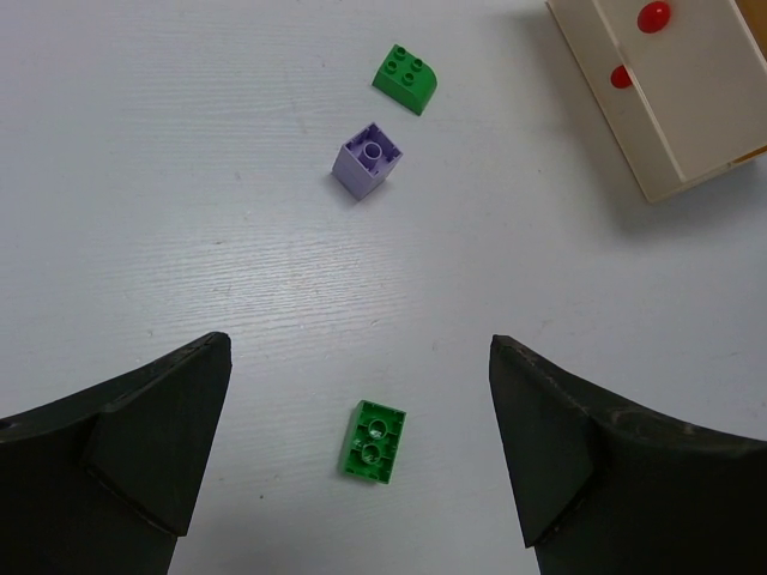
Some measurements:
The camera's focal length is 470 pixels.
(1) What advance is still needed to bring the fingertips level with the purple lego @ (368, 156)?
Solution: 194 mm
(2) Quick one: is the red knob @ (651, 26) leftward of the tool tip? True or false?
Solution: false
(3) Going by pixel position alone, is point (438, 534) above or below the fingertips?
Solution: below
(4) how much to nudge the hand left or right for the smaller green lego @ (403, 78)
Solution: right by 26 mm
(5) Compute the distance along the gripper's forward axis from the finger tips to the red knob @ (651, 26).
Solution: 266 mm
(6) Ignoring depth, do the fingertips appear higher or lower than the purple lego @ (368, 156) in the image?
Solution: lower
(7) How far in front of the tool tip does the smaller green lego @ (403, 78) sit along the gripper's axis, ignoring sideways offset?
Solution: 282 mm
